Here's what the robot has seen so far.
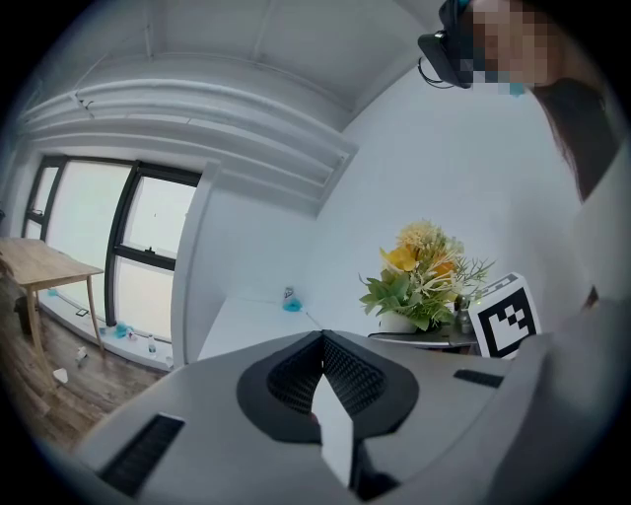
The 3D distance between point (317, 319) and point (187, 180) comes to 148.0 cm.
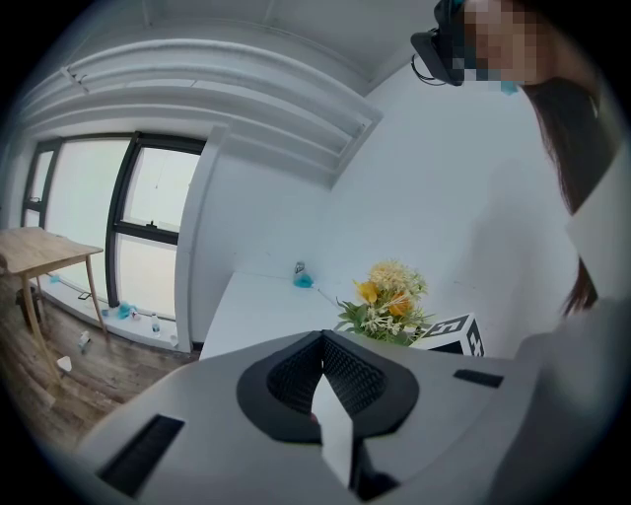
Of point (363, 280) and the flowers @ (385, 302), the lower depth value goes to the flowers @ (385, 302).
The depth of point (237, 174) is 83.5 cm.
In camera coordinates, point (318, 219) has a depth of 111.2 cm.
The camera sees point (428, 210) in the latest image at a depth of 44.6 cm.
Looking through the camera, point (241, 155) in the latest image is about 81.8 cm away.
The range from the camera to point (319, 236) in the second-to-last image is 109.9 cm.
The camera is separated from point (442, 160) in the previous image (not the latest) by 38.5 cm.
